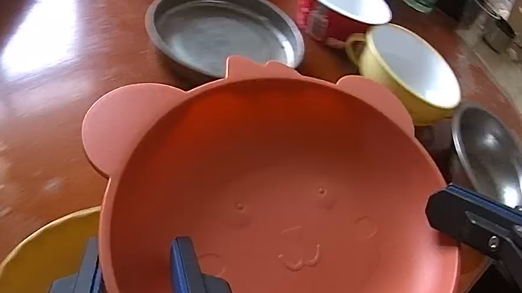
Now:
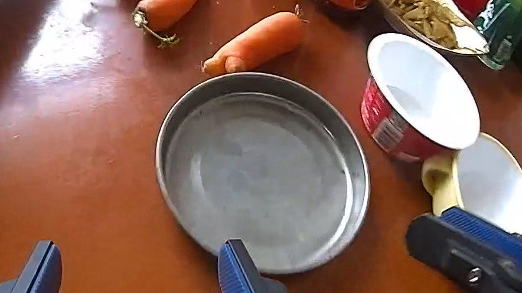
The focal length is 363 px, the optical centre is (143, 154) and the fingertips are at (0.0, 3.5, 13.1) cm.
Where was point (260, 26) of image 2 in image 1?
out of view
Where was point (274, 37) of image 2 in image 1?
out of view
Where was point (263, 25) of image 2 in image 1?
out of view
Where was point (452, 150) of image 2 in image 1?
[365, 24]
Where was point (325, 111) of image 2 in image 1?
[268, 9]
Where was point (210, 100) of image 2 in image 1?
[183, 4]
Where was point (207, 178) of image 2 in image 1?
[184, 45]
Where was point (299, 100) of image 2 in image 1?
[249, 5]
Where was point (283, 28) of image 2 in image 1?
out of view
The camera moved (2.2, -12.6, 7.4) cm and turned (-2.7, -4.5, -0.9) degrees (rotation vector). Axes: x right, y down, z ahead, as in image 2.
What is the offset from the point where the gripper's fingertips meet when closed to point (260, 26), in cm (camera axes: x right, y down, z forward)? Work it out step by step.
Same point in image 1: out of view, so can't triangulate
Estimated depth ≈ 26.1 cm
Right of the camera ≈ 9.2 cm
Down from the camera ≈ -10.0 cm
Offset = (right, down, depth) - fingertips = (9.2, -10.0, 26.1) - (0.0, 3.5, 13.1) = (9.2, -13.5, 13.0) cm
Is that point where the fingertips would close? no
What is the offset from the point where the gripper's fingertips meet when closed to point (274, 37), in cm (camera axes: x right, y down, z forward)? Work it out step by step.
Same point in image 1: out of view, so can't triangulate
Estimated depth ≈ 26.0 cm
Right of the camera ≈ 10.3 cm
Down from the camera ≈ -9.2 cm
Offset = (right, down, depth) - fingertips = (10.3, -9.2, 26.0) - (0.0, 3.5, 13.1) = (10.3, -12.7, 12.9) cm
Is that point where the fingertips would close? no
